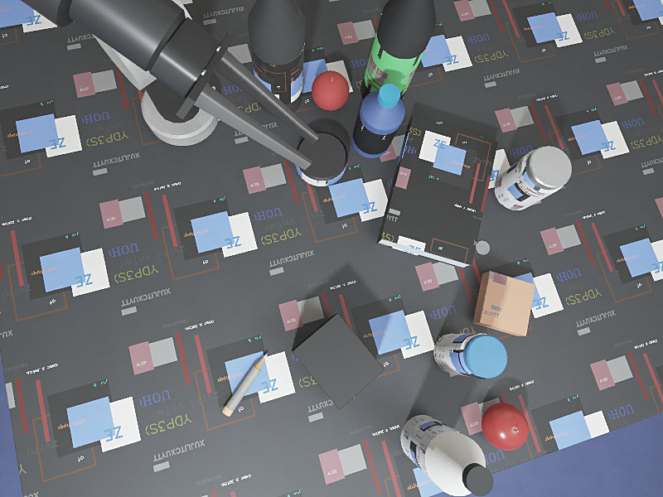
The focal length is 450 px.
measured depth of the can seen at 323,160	72.1 cm
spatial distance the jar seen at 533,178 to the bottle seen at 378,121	24.4 cm
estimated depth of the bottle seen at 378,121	65.6 cm
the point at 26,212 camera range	69.6 cm
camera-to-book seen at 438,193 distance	72.7 cm
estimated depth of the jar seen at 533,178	66.2 cm
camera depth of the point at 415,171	73.1 cm
